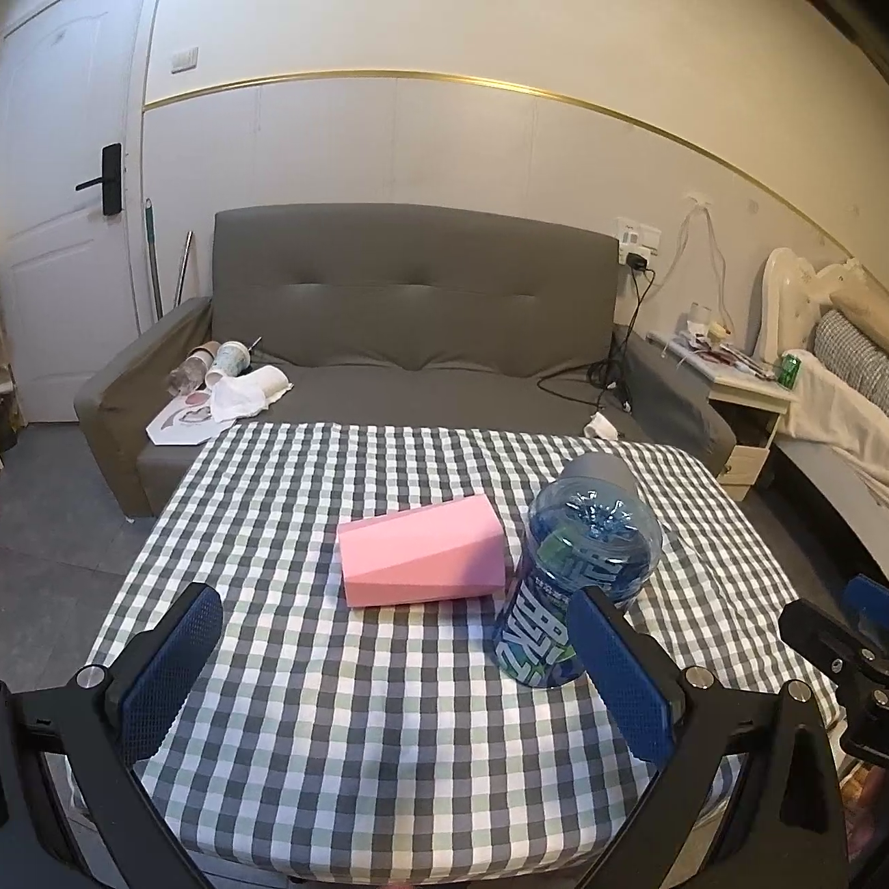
Given the pink block at pixel <441, 550> and the blue bottle at pixel <589, 532>, return the one closer to the camera. -> the blue bottle
If I drew a straight line from the blue bottle at pixel <589, 532> to the pink block at pixel <441, 550>, how long would it be? -> 8.9 cm
Measure longest side of the pink block at pixel <441, 550>. -> 9.4 cm
How wide does the hand have to open to take the pink block at pixel <441, 550>? -> 5.7 cm
